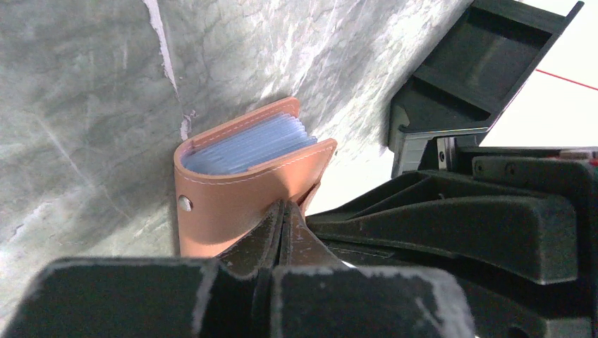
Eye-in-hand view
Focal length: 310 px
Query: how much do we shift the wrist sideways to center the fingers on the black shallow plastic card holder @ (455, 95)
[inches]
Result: 5.2 in right
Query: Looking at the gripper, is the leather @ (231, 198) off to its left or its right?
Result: left
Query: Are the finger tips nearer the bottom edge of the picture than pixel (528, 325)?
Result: no
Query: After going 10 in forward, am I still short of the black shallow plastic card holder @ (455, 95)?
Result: no
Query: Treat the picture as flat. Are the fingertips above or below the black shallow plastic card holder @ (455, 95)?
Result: below
